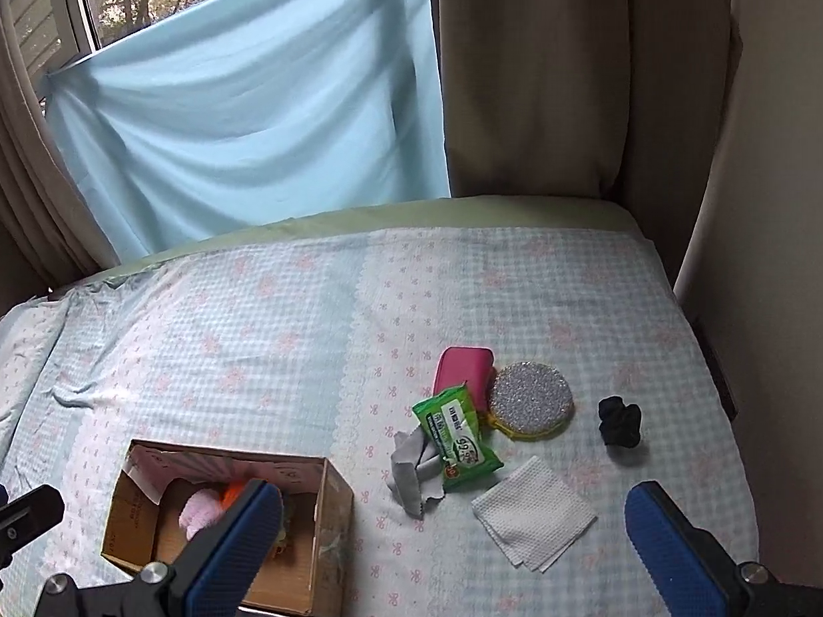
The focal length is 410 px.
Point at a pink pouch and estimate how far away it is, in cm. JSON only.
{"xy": [463, 370], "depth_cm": 53.0}
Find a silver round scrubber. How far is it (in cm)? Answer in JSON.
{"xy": [531, 403], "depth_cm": 51.3}
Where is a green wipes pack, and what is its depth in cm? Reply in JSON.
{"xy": [457, 436], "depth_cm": 46.8}
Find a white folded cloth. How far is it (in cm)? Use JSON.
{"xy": [533, 513], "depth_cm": 44.3}
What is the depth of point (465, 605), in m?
0.396
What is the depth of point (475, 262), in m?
0.701
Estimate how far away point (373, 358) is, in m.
0.606
